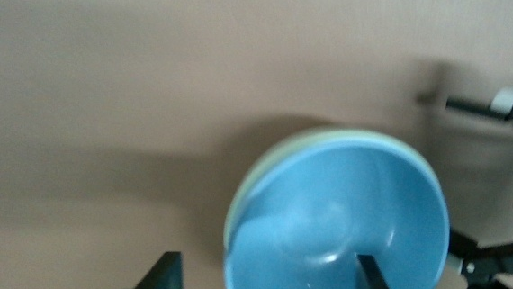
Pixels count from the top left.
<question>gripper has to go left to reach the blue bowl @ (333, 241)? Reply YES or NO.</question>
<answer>NO</answer>
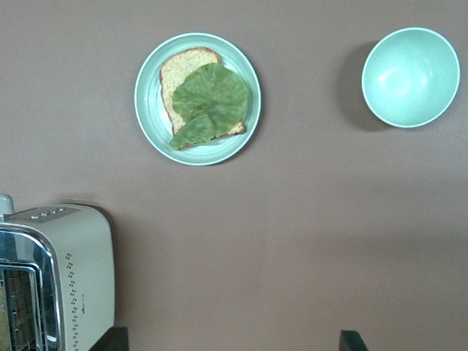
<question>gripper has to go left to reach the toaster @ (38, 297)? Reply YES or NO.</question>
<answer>YES</answer>
